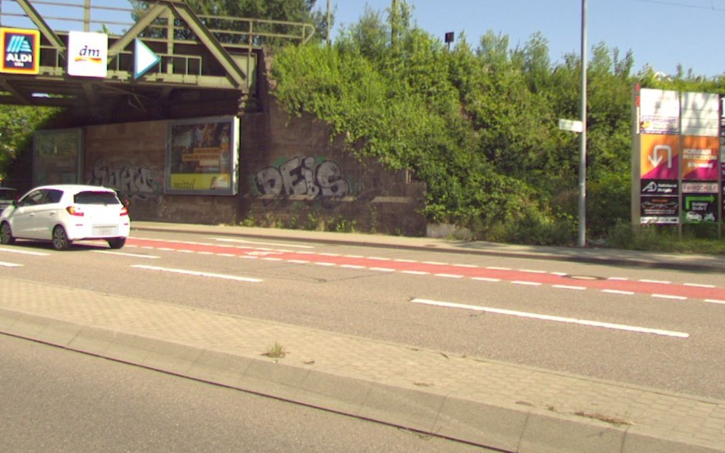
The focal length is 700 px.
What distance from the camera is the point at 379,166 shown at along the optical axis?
21726mm

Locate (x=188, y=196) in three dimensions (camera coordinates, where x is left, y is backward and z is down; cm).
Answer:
(680, -2702, -113)

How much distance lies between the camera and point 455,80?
84.4 ft

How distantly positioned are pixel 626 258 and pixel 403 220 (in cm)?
719

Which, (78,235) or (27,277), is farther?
(78,235)

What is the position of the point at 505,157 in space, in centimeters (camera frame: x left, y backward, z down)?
(-454, -2213, -214)

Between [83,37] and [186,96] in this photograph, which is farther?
[186,96]

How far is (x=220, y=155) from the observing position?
1006 inches

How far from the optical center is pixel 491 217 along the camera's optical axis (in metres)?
19.8

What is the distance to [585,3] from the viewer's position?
17.7m

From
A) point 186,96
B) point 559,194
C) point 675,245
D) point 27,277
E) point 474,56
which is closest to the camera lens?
point 27,277

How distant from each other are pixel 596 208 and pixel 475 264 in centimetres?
618

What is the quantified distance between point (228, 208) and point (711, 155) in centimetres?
1581

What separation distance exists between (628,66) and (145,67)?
19.8m

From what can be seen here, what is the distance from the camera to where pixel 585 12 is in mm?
17665

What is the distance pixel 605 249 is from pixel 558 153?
239 inches

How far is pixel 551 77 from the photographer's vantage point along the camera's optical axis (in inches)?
1056

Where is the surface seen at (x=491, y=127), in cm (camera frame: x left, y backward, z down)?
(-438, -2372, -329)

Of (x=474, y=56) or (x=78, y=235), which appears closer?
(x=78, y=235)

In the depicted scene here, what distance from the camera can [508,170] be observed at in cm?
2161

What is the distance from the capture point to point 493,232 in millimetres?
19477

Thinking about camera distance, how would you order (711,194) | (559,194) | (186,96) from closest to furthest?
(711,194) → (559,194) → (186,96)

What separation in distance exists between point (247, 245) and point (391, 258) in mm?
5441
